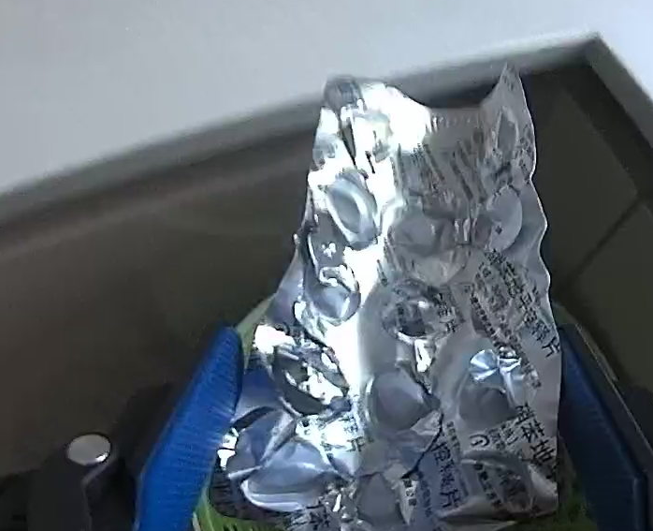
### From this vantage point, how far off is pixel (311,279) in millimetres? Roughly is fine.
In this image, the depth of pixel (311,279) is roughly 118 millimeters.

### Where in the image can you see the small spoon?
I can't find the small spoon in this picture.

